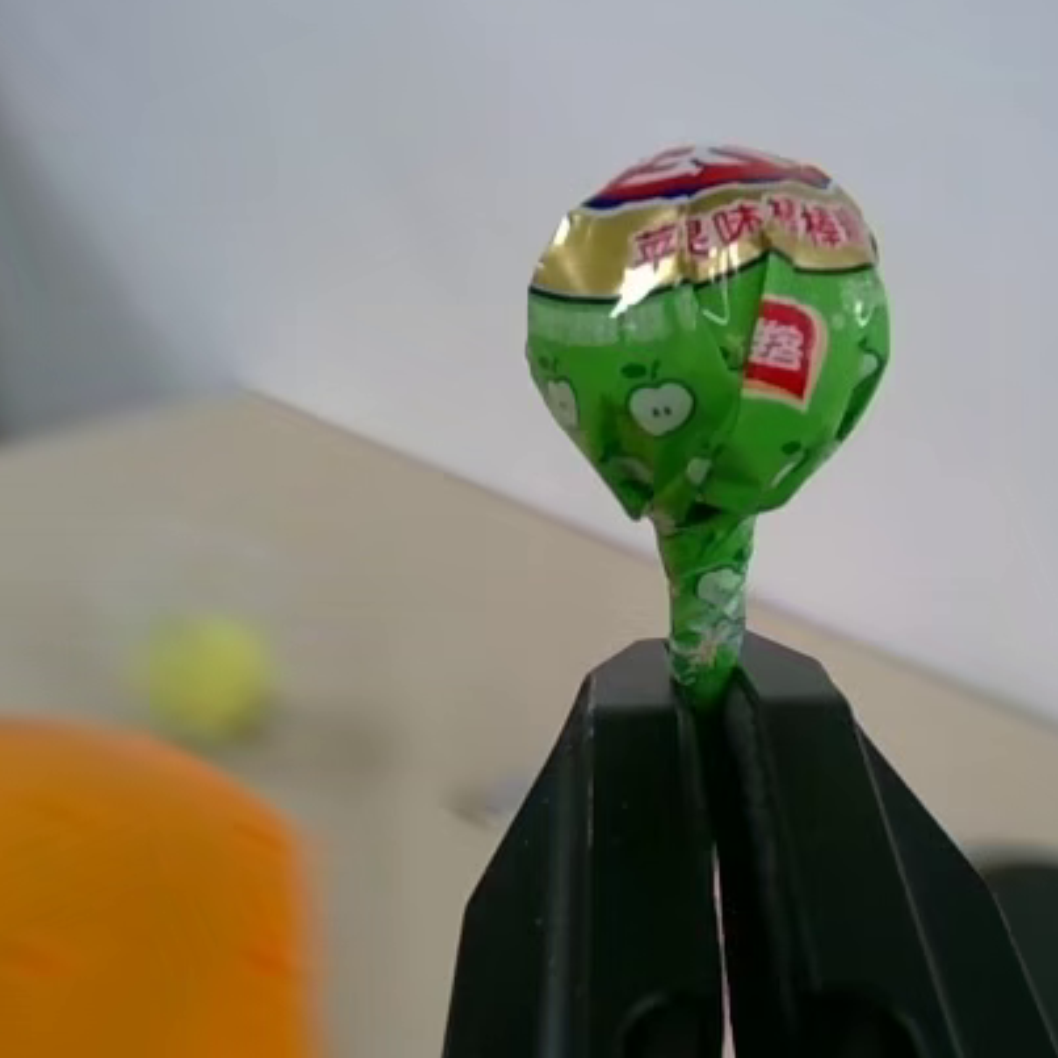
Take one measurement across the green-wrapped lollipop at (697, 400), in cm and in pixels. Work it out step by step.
True size ≈ 2.6 cm
Opposite edges: (528, 313), (819, 464)
Size in pixels = sqrt((819 - 528)^2 + (464 - 313)^2) = 328 px
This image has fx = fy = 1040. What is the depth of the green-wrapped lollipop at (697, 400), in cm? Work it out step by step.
Depth = focal length * true size / size in pixels = 1040 * 2.6 / 328 = 8.2 cm
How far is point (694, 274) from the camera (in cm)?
7.7
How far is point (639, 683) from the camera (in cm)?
8.3
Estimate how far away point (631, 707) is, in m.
0.08
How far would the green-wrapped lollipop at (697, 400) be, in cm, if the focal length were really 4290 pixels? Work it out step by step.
Depth = focal length * true size / size in pixels = 4290 * 2.6 / 328 = 34.0 cm
